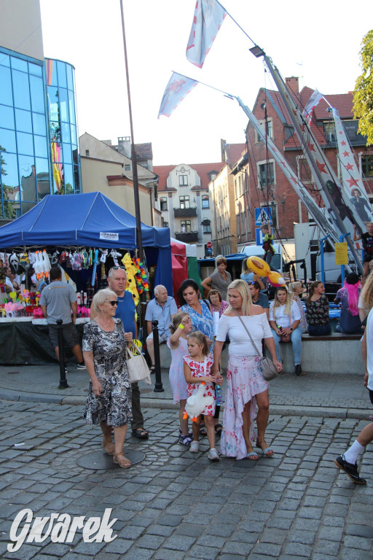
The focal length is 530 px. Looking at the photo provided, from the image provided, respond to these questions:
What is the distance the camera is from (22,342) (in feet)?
36.3

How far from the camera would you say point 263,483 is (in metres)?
4.62

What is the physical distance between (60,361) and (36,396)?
791 mm

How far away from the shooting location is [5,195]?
80.3ft

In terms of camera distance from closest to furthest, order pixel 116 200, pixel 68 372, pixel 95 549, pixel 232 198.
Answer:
pixel 95 549 < pixel 68 372 < pixel 116 200 < pixel 232 198

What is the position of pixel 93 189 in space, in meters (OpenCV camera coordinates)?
(-6.09, -5.90, 34.97)

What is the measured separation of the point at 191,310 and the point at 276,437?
1700 mm

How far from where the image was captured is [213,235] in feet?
253

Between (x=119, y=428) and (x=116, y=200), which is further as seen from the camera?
(x=116, y=200)

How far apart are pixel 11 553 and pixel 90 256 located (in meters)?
8.56

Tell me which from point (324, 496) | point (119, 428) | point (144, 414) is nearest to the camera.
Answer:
point (324, 496)

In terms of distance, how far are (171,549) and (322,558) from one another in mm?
965

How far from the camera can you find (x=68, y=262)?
12.4 metres

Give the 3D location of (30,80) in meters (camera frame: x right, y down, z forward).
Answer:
(-7.64, -9.78, 26.20)

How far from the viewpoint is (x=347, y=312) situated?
908 cm

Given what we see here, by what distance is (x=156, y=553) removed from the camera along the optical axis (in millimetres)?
3463

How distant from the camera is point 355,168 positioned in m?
15.3

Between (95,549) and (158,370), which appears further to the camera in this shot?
(158,370)

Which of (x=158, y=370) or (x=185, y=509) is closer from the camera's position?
(x=185, y=509)

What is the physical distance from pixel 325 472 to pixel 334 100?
46.0m

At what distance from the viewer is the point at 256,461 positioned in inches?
204

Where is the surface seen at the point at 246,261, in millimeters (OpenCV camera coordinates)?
(1228, -380, 10906)

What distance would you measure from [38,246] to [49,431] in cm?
622
